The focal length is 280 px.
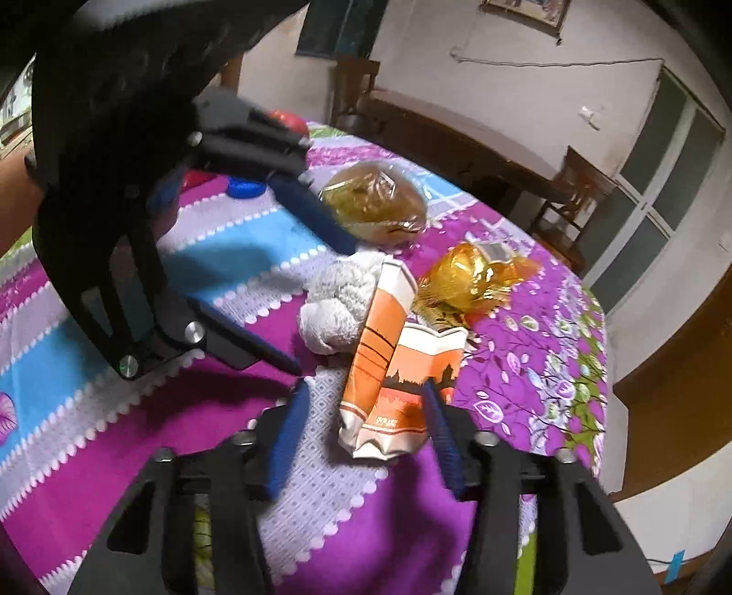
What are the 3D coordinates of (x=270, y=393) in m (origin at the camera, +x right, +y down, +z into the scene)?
(-0.050, 0.042, 0.137)

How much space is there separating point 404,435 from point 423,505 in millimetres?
43

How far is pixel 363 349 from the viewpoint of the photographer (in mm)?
121

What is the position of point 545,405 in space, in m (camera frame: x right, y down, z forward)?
(0.138, 0.072, 0.177)

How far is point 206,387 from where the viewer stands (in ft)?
0.419

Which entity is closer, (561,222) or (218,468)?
(218,468)

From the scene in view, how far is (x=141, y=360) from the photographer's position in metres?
0.076

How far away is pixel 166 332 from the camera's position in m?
0.084

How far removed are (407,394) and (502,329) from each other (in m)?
0.130

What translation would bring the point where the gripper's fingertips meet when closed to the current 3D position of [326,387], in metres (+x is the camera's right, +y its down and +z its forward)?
(-0.023, 0.004, 0.019)

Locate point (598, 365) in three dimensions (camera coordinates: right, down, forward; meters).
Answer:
(0.257, 0.058, 0.230)

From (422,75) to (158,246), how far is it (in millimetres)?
2383

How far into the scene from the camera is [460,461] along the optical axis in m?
0.070

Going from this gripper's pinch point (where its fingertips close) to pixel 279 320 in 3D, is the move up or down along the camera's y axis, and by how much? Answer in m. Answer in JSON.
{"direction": "up", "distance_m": 0.032}

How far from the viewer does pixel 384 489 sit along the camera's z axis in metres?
0.119

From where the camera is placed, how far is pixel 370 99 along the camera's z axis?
90.5 cm

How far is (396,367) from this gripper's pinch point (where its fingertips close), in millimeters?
19

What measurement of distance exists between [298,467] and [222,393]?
54mm

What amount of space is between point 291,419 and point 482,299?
0.506 ft

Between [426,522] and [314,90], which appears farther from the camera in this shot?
[314,90]

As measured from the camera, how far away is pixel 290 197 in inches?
4.94

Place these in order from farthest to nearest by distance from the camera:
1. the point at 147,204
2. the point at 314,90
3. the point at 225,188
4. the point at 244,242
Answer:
the point at 314,90 → the point at 225,188 → the point at 244,242 → the point at 147,204

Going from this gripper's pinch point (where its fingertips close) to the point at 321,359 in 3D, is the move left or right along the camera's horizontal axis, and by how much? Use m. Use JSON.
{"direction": "left", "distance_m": 0.027}

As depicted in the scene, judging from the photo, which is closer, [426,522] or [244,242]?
[426,522]

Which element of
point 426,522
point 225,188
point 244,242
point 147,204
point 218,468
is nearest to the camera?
point 218,468

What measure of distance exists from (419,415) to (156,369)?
0.144 metres

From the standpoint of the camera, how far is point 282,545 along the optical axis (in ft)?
0.291
